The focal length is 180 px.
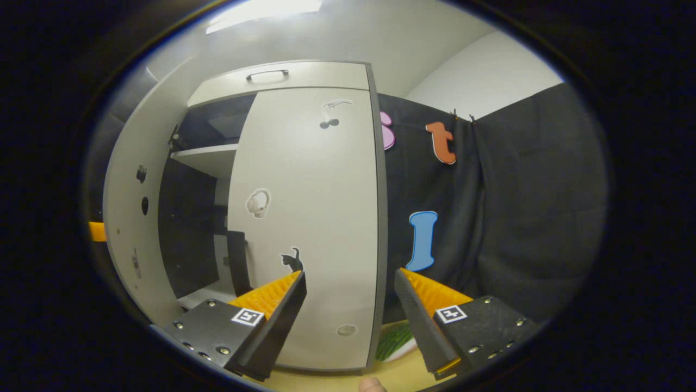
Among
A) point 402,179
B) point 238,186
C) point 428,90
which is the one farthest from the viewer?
point 428,90

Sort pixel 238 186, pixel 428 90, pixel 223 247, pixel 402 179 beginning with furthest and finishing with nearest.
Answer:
pixel 428 90, pixel 402 179, pixel 223 247, pixel 238 186

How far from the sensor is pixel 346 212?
0.273 meters

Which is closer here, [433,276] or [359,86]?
[359,86]

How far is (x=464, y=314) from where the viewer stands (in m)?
0.057

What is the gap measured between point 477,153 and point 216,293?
55.94 inches

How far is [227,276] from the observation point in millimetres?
482

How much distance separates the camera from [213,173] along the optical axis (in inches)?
17.63

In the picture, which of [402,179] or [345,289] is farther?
[402,179]

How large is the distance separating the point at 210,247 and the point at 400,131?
0.950 m

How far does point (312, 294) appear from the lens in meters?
0.247

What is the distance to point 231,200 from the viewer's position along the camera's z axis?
9.38 inches

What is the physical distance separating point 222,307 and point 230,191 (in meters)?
0.233

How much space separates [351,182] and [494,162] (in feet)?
3.097

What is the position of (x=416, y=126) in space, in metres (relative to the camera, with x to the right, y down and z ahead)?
(0.333, -0.414, 0.741)

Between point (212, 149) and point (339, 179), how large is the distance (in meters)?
0.322

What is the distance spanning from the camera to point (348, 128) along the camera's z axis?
0.967 feet

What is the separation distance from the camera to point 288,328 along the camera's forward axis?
0.083 m

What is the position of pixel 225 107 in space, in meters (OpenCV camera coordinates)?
(-0.338, -0.288, 0.324)

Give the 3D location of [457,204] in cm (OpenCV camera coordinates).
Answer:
(54.3, 2.4, 74.8)

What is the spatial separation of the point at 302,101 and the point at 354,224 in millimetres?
287

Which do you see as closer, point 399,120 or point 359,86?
point 359,86

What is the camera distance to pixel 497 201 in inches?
27.14
